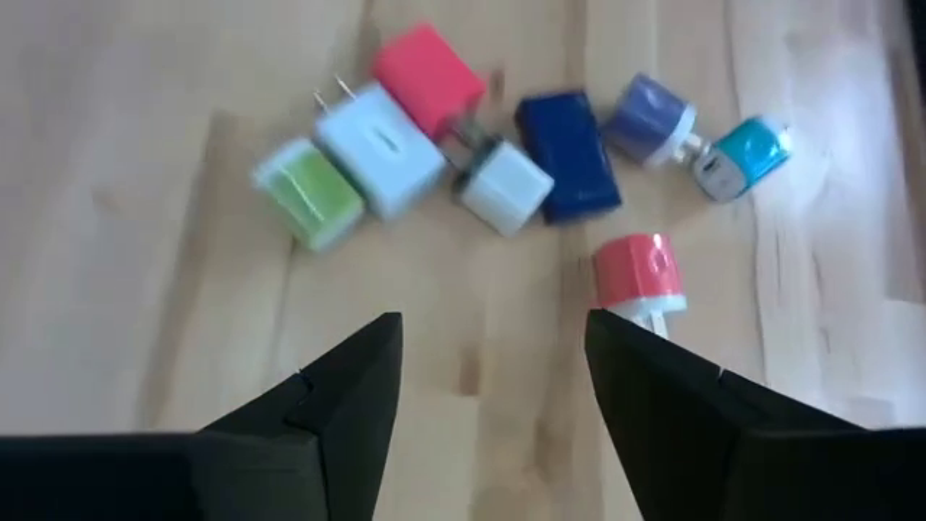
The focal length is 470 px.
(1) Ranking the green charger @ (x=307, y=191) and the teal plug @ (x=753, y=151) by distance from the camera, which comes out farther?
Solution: The teal plug.
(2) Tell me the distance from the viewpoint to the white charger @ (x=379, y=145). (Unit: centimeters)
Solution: 19.5 cm.
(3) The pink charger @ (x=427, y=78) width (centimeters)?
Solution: 4.5 cm.
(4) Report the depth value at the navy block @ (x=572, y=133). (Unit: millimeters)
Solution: 222 mm.
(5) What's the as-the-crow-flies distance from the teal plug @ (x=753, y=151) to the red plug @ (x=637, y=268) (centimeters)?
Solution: 9.1 cm.
